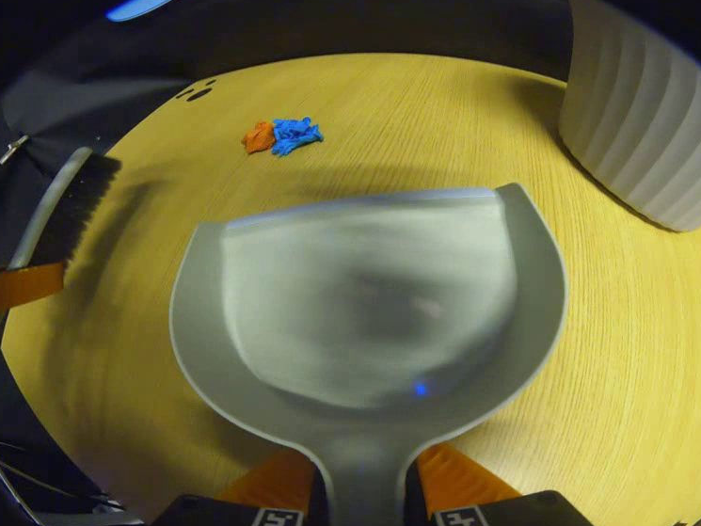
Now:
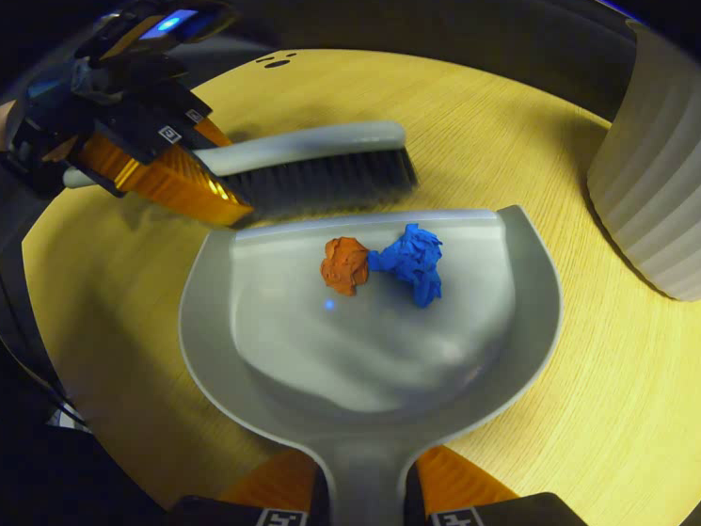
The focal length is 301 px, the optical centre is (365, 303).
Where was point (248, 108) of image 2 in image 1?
[186, 145]
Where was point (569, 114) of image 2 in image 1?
[517, 78]
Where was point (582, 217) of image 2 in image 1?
[574, 176]
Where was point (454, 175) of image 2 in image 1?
[435, 164]
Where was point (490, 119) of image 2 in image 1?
[443, 100]
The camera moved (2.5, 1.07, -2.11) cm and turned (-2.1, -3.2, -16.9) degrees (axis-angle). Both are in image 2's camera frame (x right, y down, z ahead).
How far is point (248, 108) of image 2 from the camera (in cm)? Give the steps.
Same point in image 1: (186, 145)
Lens distortion: too large to triangulate
Estimated depth: about 27.3 cm
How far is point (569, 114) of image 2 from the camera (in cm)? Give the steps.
Same point in image 1: (517, 78)
Lens distortion: too large to triangulate
Estimated depth: about 23.1 cm
